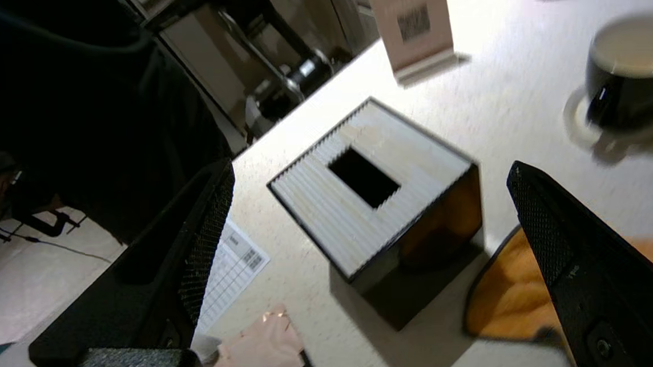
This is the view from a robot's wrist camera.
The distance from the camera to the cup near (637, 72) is 333 millimetres.
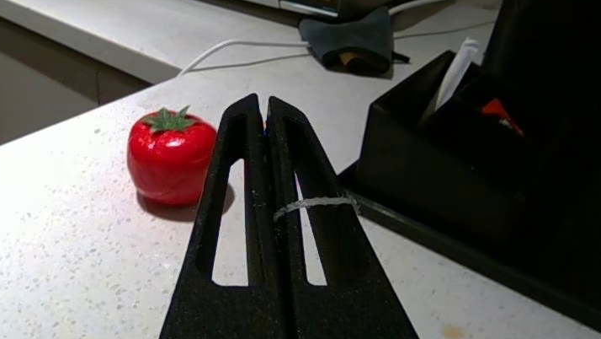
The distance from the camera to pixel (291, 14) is 864 millimetres.
